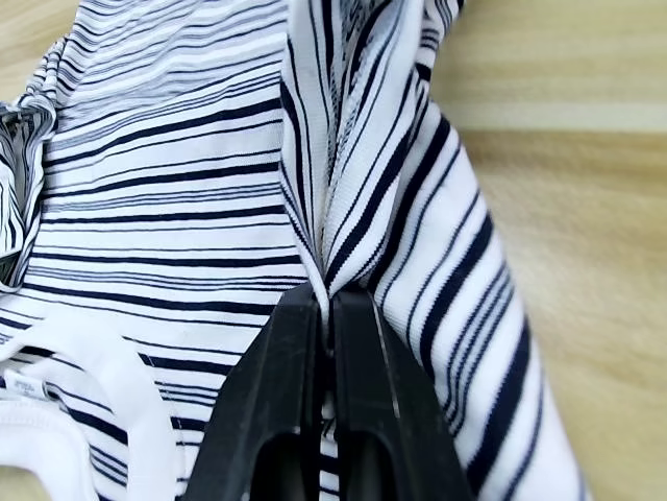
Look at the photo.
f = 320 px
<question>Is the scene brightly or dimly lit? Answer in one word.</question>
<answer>Brightly</answer>
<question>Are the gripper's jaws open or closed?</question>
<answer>The gripper's jaws are closed, pinching the fabric.</answer>
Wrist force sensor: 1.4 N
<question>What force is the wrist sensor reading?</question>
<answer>The wrist force sensor is reading 1.4 N.</answer>
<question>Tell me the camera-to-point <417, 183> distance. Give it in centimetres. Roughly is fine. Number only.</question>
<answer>9</answer>
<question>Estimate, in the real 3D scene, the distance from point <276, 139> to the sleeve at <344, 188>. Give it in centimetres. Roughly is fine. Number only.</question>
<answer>5</answer>
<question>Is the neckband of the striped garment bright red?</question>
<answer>No, the neckband is white.</answer>
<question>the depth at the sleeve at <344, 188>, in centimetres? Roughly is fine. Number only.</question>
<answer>9</answer>
